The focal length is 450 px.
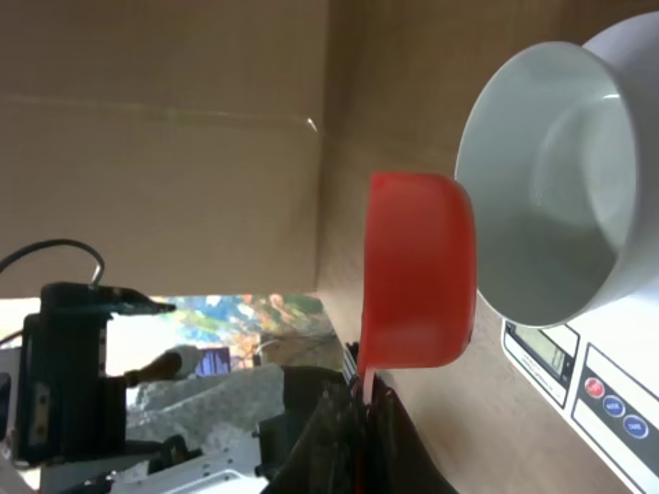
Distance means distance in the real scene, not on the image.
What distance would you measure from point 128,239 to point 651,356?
0.97 metres

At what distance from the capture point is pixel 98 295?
335mm

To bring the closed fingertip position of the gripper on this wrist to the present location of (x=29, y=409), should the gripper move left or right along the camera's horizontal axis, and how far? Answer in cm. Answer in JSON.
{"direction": "left", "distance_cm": 20.6}

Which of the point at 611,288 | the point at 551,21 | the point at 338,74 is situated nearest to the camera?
the point at 611,288

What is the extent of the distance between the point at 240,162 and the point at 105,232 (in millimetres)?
314

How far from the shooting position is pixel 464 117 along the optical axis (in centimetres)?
39.5

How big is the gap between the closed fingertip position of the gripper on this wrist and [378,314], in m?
0.02

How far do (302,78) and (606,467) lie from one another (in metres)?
0.85

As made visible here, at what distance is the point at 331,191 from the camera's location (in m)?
0.91

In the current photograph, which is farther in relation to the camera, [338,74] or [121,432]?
[338,74]

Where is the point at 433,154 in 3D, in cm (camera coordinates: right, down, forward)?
(10.9, -9.7, 45.9)

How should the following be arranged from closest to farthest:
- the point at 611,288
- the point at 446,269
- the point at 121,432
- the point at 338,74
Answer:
1. the point at 446,269
2. the point at 611,288
3. the point at 121,432
4. the point at 338,74

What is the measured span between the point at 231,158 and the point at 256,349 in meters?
2.09

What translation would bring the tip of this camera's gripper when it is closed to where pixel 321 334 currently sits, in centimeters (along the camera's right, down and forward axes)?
(-4.9, 51.1, 271.7)

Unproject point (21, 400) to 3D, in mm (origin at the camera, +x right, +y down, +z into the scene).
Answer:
(-203, 101, 312)

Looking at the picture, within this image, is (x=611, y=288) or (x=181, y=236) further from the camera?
(x=181, y=236)

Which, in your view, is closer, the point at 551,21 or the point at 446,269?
the point at 446,269

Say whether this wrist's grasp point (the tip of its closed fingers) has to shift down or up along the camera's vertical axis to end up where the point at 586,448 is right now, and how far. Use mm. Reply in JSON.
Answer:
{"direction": "down", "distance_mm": 89}

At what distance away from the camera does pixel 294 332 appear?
2.89m

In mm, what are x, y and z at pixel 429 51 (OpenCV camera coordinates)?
(106, -207, 462)

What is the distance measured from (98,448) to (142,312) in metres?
0.10

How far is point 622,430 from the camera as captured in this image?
8.47 inches

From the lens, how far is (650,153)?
0.438 ft

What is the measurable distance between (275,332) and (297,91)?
7.235ft

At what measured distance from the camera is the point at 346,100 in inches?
30.76

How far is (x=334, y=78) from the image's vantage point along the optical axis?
86.7 cm

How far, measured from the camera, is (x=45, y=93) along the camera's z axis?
33.88 inches
